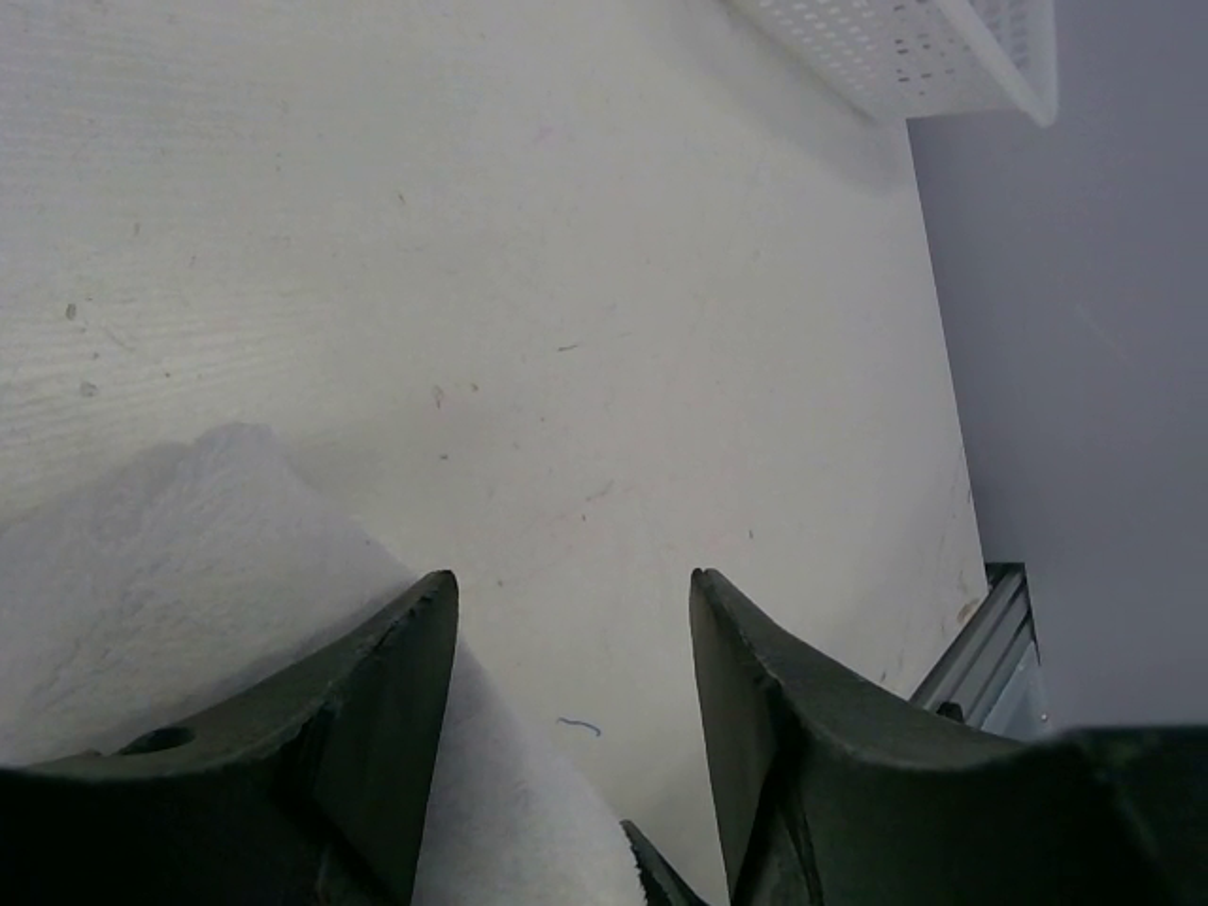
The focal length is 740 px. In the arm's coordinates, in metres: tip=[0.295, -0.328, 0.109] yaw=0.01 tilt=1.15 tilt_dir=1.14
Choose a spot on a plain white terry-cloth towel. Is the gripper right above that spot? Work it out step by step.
Plain white terry-cloth towel: at (161, 589)
Spot straight below the gripper: (354, 570)
Error right in the image ≈ -0.058 m
Error up in the image ≈ -0.003 m
Image right, in the arm's axes = (cos(yaw), sin(yaw)) = (cos(0.01), sin(0.01)) = (1.000, 0.010)
Image up, in the arm's axes = (-sin(yaw), cos(yaw)) = (-0.010, 1.000)
Move = error right × image right + error up × image up = -0.058 × (1.000, 0.010) + (-0.003) × (-0.010, 1.000) = (-0.058, -0.004) m
Goal = tip + move = (0.295, -0.328) + (-0.058, -0.004) = (0.237, -0.332) m
Length of the move = √((-0.058)² + (-0.004)²) = 0.058 m
Lined up (within 0.02 m)? 0.058 ≥ 0.02, so no
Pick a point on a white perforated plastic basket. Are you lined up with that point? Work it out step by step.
White perforated plastic basket: at (903, 57)
Spot straight below the gripper: (354, 570)
Error right in the image ≈ 0.263 m
Error up in the image ≈ 0.270 m
Image right, in the arm's axes = (cos(yaw), sin(yaw)) = (cos(0.01), sin(0.01)) = (1.000, 0.010)
Image up, in the arm's axes = (-sin(yaw), cos(yaw)) = (-0.010, 1.000)
Move = error right × image right + error up × image up = 0.263 × (1.000, 0.010) + 0.270 × (-0.010, 1.000) = (0.260, 0.273) m
Goal = tip + move = (0.295, -0.328) + (0.260, 0.273) = (0.555, -0.055) m
Length of the move = √(0.260² + 0.273²) = 0.377 m
Lined up (within 0.02 m)? 0.377 ≥ 0.02, so no
